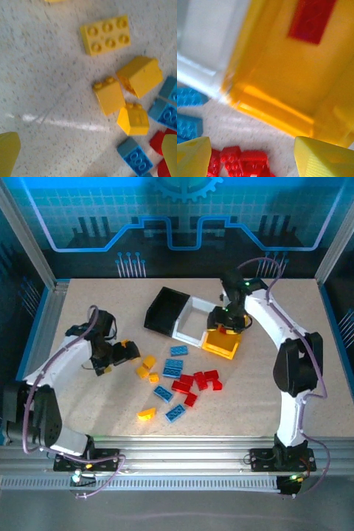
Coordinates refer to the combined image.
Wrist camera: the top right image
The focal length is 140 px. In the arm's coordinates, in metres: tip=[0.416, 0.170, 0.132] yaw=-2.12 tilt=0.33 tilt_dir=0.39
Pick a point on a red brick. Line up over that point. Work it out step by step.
Red brick: pixel (312, 18)
Going straight down, the gripper lands at: (273, 93)
Offset right in the image ≈ 0.042 m
Offset up in the image ≈ 0.091 m
Image right, in the arm's axes = (cos(yaw), sin(yaw)) = (cos(-2.12), sin(-2.12)) = (-0.522, -0.853)
Image up, in the arm's axes = (-sin(yaw), cos(yaw)) = (0.853, -0.522)
Move = offset right × image right + offset up × image up = 0.042 × (-0.522, -0.853) + 0.091 × (0.853, -0.522) = (0.056, -0.083) m
Goal = tip + move = (0.416, 0.170) + (0.056, -0.083) = (0.472, 0.087) m
Distance to move = √(0.056² + (-0.083)²) = 0.100 m
Lined up to begin with (within 0.02 m)? 0.100 ≥ 0.02, so no
